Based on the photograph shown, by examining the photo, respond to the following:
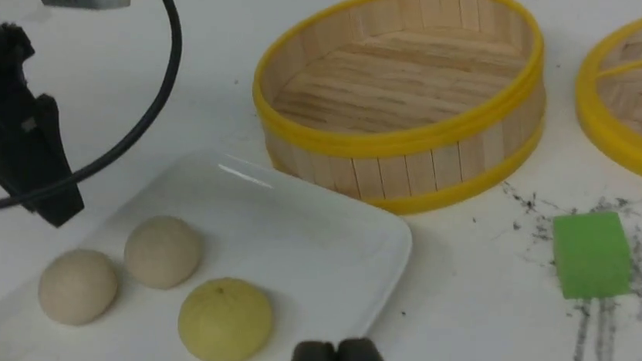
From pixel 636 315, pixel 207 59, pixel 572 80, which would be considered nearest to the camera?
pixel 636 315

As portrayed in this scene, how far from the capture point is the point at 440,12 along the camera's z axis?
0.61m

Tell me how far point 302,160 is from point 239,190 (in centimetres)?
6.4

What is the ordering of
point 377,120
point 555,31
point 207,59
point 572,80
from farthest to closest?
point 207,59 → point 555,31 → point 572,80 → point 377,120

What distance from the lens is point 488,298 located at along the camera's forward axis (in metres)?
0.42

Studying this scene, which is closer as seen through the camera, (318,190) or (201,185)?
(318,190)

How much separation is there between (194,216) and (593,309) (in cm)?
28.8

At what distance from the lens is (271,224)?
0.50 m

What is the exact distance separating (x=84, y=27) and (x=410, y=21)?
470 millimetres

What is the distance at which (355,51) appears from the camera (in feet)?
2.05

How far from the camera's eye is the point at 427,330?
41.1 cm

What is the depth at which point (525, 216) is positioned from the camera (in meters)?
0.47

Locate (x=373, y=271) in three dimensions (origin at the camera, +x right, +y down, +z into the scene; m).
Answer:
(0.034, 0.058, 0.443)

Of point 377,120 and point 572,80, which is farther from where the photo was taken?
point 572,80

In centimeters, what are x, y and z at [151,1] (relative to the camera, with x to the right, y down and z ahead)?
(-21.8, -23.0, 91.1)

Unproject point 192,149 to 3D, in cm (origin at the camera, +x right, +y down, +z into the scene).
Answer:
(-11.4, -2.8, 61.8)

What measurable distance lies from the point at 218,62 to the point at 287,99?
0.626ft

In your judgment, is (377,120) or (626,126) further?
(377,120)

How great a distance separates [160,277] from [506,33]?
1.091 feet

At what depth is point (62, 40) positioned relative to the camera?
87.9 centimetres

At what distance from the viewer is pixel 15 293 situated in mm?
497

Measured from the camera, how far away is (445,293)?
430 millimetres

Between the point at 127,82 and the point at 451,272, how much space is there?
45.1cm
